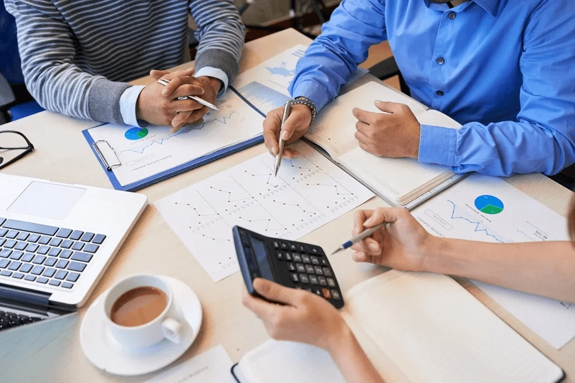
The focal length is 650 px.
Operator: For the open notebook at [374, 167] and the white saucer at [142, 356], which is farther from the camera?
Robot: open notebook
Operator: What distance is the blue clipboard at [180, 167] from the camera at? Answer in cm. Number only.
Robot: 102.8
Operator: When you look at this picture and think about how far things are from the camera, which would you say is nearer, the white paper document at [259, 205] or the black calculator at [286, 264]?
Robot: black calculator
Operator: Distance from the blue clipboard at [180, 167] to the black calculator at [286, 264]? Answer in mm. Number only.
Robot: 291
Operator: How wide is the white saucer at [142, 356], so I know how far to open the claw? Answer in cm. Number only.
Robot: 14.6
